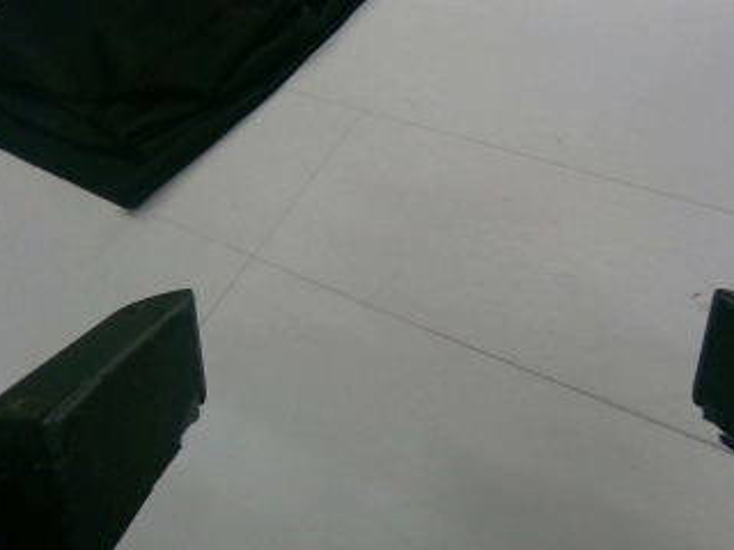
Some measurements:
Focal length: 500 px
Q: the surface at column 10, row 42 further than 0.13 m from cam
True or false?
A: True.
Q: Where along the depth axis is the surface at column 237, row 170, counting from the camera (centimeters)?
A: Approximately 23.3 cm.
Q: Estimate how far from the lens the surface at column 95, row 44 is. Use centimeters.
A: Approximately 28.1 cm.
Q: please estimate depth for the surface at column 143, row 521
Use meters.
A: Approximately 0.158 m.
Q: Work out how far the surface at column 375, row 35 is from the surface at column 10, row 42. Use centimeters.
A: Approximately 19.0 cm.
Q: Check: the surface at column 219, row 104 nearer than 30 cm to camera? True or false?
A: True.
